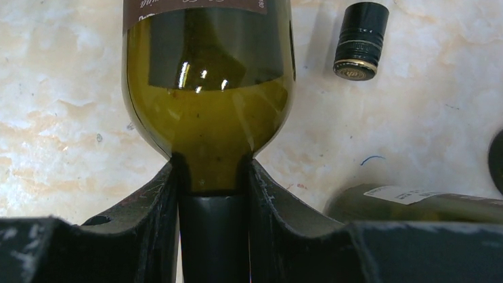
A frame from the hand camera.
1. Hey, how wide's the black cap @ (361,35)?
2.8 cm
2. The length of the black cap @ (361,35) is what?
5.2 cm
3. Can you tell me which is farther away, the wine bottle @ (208,76) or the black cap @ (361,35)?
the black cap
